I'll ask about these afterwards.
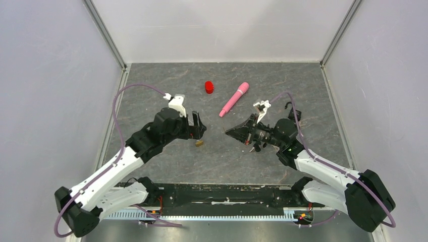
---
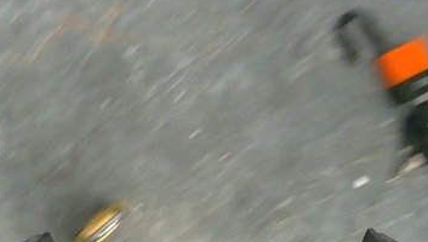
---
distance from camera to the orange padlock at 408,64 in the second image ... 412 mm
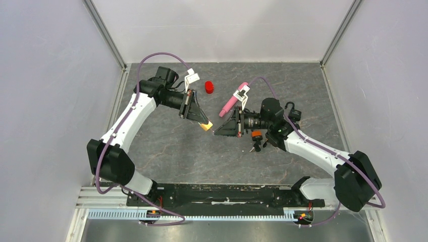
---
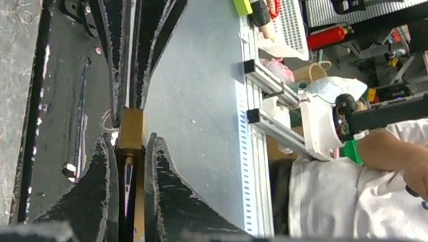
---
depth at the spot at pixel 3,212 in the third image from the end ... 310 mm
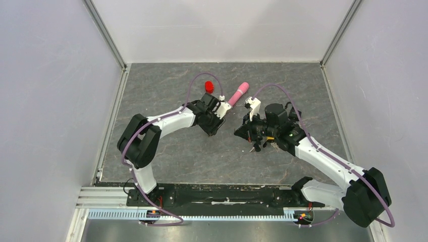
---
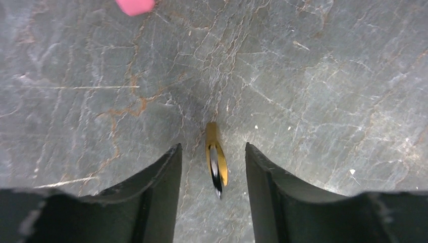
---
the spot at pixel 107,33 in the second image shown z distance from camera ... 355 mm
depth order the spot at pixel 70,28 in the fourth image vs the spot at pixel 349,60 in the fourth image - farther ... the spot at pixel 349,60 in the fourth image
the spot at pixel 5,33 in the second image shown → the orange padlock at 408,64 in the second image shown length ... 290 mm
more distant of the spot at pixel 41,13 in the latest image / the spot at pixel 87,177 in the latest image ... the spot at pixel 87,177 in the latest image
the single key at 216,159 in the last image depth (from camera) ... 130 mm
